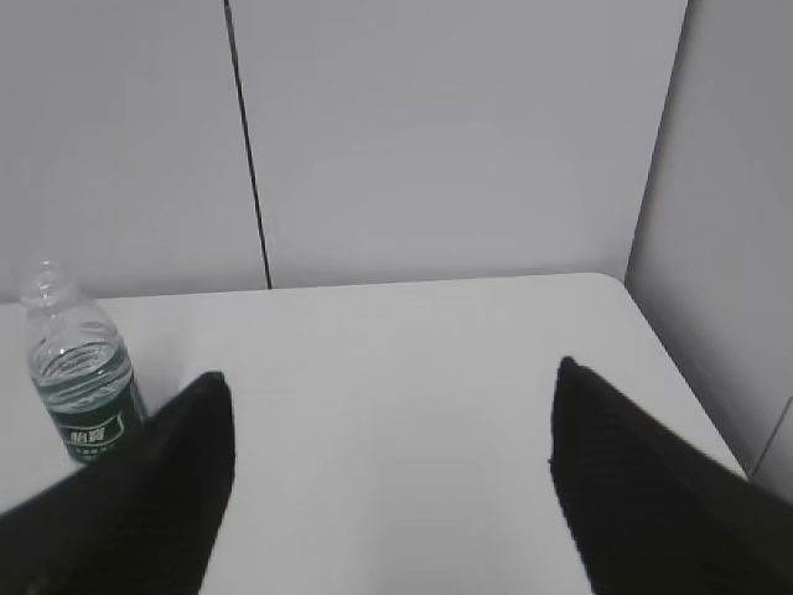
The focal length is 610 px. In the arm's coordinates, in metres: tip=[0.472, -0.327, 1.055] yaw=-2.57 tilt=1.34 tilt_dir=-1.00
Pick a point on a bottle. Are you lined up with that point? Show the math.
Bottle: pixel (81, 378)
Where the gripper would land if lowered straight down: below the image
Gap right in the image ≈ -0.197 m
Gap up in the image ≈ 0.195 m
Image right, in the arm's axes = (cos(yaw), sin(yaw)) = (cos(-2.57), sin(-2.57)) = (-0.841, -0.541)
Image up, in the arm's axes = (-sin(yaw), cos(yaw)) = (0.541, -0.841)
Move = gap right × image right + gap up × image up = -0.197 × (-0.841, -0.541) + 0.195 × (0.541, -0.841) = (0.271, -0.057) m
Goal = tip + move = (0.472, -0.327) + (0.271, -0.057) = (0.743, -0.384) m
Length of the move = √(0.271² + (-0.057)²) = 0.277 m
Lined up (within 0.02 m)? 0.277 ≥ 0.02, so no
